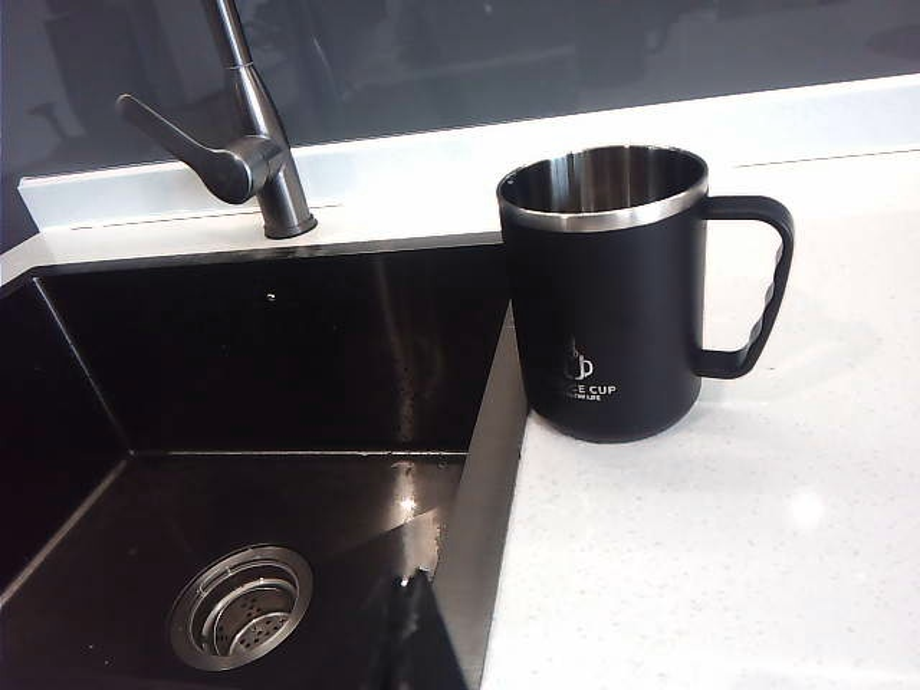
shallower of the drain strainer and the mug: the mug
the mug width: 11.0 centimetres
